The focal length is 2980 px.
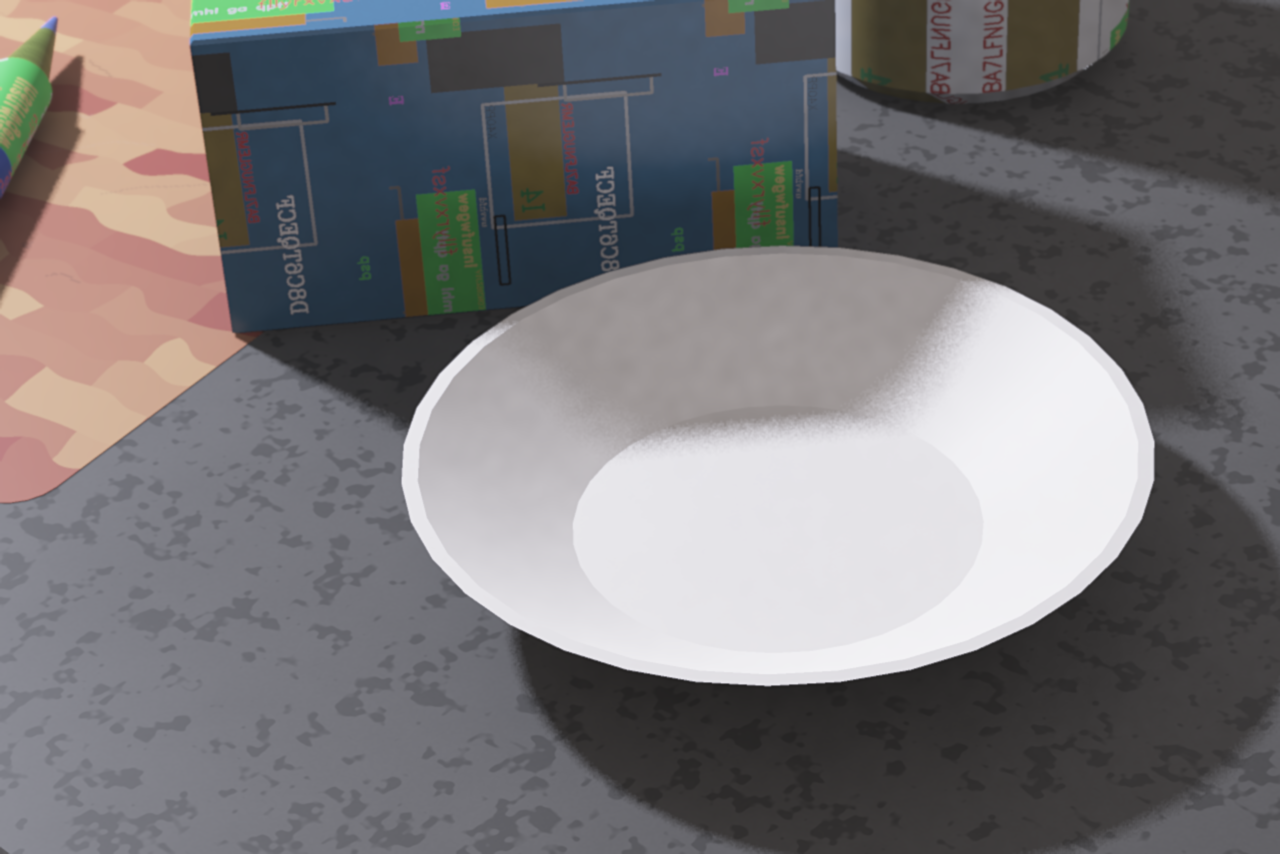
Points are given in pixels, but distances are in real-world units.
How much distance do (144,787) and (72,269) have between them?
18.2 cm

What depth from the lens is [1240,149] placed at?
0.701 metres

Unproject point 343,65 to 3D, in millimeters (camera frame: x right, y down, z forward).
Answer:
(-62, -75, 620)

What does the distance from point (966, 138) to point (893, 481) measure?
0.145 metres

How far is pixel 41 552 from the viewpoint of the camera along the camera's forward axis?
0.593m

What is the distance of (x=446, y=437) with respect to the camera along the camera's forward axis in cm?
58.4

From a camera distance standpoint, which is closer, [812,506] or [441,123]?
[812,506]

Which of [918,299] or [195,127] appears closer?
[918,299]

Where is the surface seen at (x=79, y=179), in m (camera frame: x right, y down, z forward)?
(-0.134, -0.059, 0.714)

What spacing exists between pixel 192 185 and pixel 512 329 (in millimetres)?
133

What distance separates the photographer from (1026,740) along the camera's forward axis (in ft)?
1.752

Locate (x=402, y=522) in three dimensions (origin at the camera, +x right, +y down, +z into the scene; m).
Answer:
(-0.048, 0.019, 0.596)

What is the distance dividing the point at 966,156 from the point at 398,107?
0.150 meters

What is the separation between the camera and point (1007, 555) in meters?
0.566

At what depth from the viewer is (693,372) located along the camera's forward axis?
0.619m

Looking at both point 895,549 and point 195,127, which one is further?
point 195,127

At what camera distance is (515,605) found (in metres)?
0.538

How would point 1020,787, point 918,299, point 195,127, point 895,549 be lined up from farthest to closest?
point 195,127
point 918,299
point 895,549
point 1020,787

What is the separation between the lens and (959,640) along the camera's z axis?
0.524 metres

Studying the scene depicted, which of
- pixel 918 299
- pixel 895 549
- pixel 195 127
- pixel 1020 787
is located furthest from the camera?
pixel 195 127

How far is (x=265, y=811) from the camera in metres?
0.528

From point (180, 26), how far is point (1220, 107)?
0.880 feet

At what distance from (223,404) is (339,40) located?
0.082 metres
